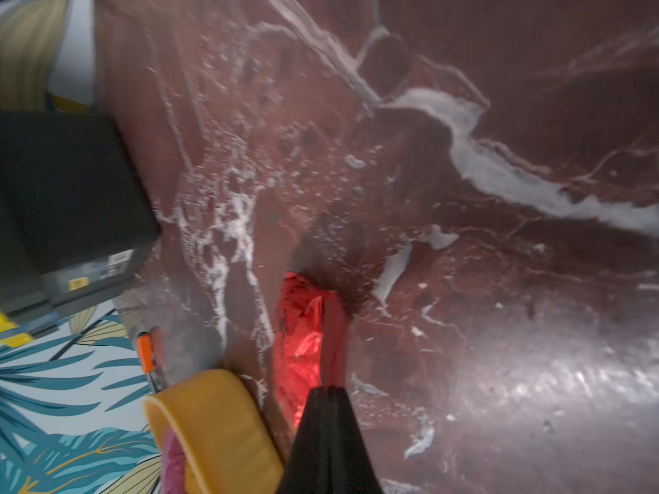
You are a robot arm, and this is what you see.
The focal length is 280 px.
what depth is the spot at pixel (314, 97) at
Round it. 0.13 m
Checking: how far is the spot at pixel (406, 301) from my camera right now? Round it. 0.13 m
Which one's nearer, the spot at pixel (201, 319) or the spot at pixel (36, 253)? The spot at pixel (36, 253)
